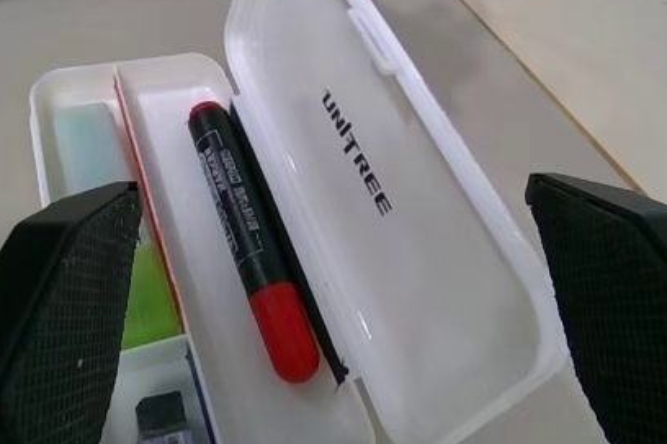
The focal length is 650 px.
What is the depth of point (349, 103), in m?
0.199
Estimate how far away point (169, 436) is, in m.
0.184
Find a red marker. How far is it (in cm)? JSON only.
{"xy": [250, 260], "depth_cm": 22.5}
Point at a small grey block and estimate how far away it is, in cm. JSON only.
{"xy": [164, 431], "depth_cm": 18.5}
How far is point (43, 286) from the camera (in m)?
0.067
